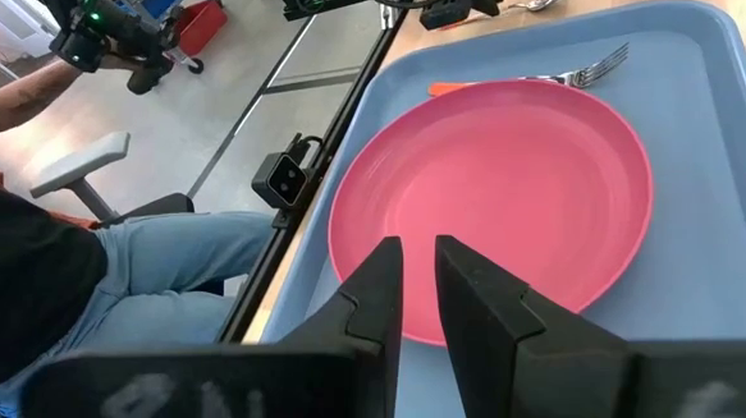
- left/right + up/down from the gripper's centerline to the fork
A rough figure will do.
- It needs 168 millimeters to the right and 18 millimeters up.
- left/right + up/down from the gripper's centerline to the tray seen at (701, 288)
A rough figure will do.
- It needs 180 millimeters to the right and 87 millimeters down.
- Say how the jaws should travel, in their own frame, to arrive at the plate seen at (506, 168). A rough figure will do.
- Measured from the fingertips in gripper coordinates, the plate seen at (506, 168) lies 94 millimeters to the right, 54 millimeters down and 248 millimeters forward.
